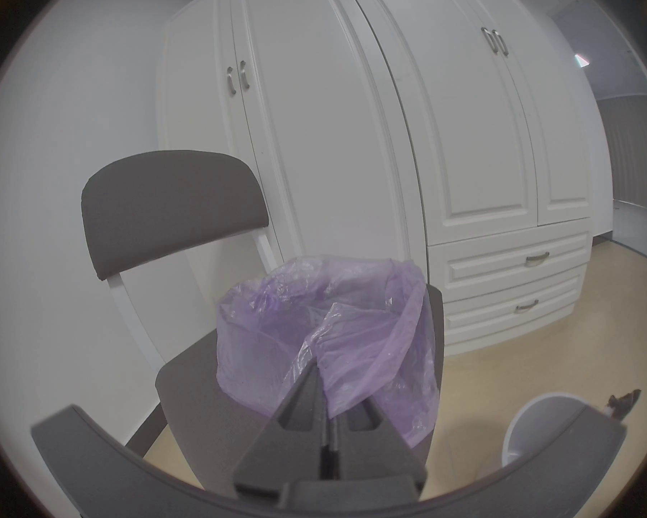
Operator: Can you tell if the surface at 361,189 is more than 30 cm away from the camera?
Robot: Yes.
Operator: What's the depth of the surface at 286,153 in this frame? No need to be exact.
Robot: 44 cm.
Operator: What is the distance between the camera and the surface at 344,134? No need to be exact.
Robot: 40 cm.
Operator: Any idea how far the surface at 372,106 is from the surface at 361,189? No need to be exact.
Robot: 21 cm.
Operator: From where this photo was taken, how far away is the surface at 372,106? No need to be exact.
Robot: 37 cm.
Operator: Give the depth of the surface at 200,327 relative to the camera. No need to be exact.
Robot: 81 cm.
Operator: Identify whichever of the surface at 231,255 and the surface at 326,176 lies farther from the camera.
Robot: The surface at 231,255.
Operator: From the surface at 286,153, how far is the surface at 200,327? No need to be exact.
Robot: 89 cm.
